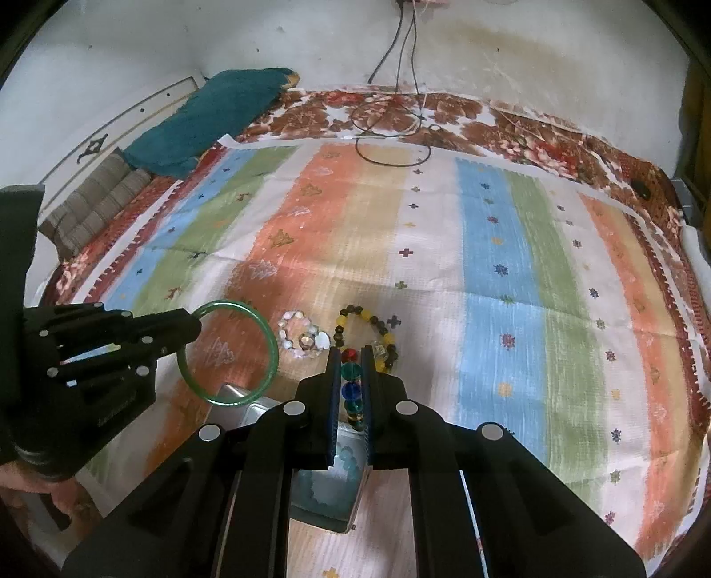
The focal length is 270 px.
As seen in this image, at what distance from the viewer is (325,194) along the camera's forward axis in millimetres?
475

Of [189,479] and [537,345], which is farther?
[537,345]

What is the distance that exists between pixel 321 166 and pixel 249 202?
172 millimetres

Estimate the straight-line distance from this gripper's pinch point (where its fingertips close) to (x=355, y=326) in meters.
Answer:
0.19

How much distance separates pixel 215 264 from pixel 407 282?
286 millimetres

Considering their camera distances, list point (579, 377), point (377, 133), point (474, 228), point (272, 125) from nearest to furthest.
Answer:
point (579, 377) → point (474, 228) → point (377, 133) → point (272, 125)

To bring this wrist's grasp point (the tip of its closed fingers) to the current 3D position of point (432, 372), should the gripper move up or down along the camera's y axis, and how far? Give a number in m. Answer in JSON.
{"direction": "down", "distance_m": 0.050}

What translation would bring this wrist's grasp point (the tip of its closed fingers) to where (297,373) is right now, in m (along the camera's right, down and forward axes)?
(-0.063, 0.053, 0.154)

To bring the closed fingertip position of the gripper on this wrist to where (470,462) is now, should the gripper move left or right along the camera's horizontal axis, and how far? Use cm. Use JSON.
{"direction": "right", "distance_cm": 3.0}

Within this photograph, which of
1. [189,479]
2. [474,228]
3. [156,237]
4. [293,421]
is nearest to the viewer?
[189,479]

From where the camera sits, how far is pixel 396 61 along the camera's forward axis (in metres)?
0.67

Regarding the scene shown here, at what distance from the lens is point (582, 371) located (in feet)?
0.82

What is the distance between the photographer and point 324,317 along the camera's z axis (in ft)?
1.07

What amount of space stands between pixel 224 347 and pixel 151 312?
16.7cm

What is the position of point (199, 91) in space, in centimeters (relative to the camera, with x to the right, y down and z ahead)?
(-58.9, -75.9, 70.5)

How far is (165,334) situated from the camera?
13.2cm

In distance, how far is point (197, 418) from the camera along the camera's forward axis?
0.797 feet

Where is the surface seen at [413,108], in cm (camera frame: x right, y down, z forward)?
(17.9, -56.1, 69.2)

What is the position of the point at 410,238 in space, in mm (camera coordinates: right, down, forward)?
(83, -78, 397)

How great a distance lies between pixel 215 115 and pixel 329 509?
3.142 ft

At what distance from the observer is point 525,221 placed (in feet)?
1.37

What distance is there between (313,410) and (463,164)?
61.5 cm

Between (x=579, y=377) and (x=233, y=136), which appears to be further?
(x=233, y=136)

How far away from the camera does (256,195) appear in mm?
490

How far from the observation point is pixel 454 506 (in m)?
0.04

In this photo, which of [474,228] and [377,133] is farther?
[377,133]

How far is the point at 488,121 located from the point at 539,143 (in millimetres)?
169
